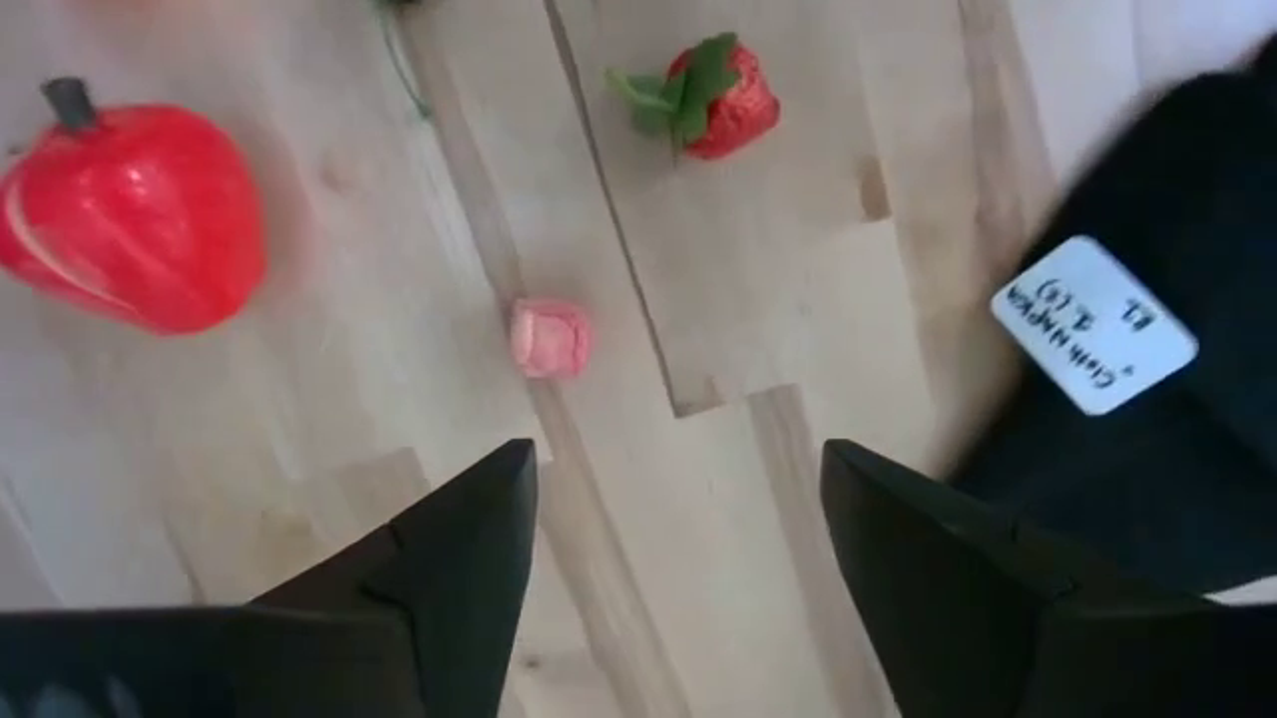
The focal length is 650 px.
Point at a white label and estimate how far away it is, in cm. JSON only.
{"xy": [1094, 322], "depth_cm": 20.1}
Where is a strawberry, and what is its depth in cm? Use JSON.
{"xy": [703, 96], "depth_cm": 17.0}
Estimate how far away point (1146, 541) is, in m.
0.212
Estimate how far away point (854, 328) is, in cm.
22.0
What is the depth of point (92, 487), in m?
0.213
